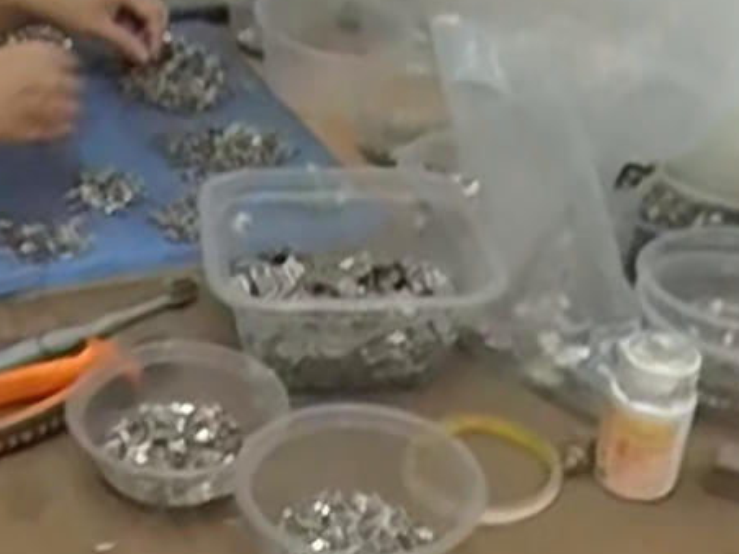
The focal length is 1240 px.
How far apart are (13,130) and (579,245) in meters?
0.38

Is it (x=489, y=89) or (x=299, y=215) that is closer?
(x=489, y=89)

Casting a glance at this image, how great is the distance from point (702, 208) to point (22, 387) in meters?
0.44

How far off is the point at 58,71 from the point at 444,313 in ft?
1.13

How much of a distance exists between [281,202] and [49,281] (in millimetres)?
165

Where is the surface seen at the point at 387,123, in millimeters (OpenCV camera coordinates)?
(14, -126, 1030)

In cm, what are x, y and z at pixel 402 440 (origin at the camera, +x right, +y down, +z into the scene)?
(1.8, 8.9, 67.3)

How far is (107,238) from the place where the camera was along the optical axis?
2.741 ft

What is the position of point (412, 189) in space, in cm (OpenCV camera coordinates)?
(2.9, -6.0, 84.9)

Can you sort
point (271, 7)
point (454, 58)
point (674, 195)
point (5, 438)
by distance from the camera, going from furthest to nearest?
1. point (271, 7)
2. point (674, 195)
3. point (454, 58)
4. point (5, 438)

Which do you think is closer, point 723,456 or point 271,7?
point 723,456

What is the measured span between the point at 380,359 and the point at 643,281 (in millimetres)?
168

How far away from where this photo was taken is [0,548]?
0.59 meters

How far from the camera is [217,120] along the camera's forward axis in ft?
3.32

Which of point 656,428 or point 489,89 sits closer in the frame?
point 656,428

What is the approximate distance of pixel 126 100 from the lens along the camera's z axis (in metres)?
1.08

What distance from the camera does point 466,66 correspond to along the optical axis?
0.73 metres

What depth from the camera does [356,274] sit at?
30.66 inches

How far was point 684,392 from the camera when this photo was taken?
0.65m

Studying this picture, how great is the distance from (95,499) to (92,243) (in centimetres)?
25.0

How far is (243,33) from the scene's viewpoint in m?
1.20

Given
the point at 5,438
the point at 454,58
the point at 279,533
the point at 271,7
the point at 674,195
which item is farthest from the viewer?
the point at 271,7

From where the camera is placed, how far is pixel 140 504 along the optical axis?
2.043 feet
